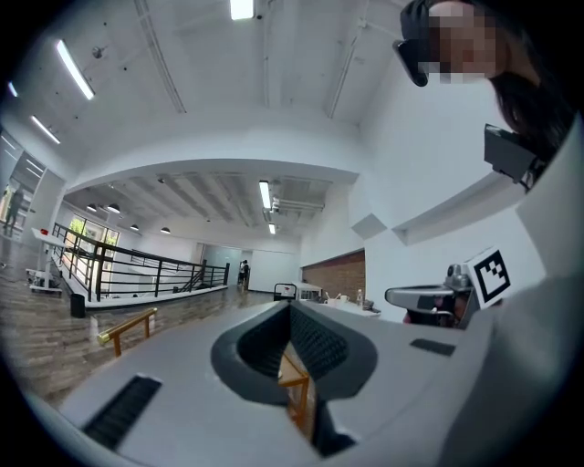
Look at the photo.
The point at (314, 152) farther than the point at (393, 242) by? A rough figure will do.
0.3 m

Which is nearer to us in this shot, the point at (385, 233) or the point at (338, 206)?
the point at (385, 233)

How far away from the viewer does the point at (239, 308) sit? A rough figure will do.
3.2 m

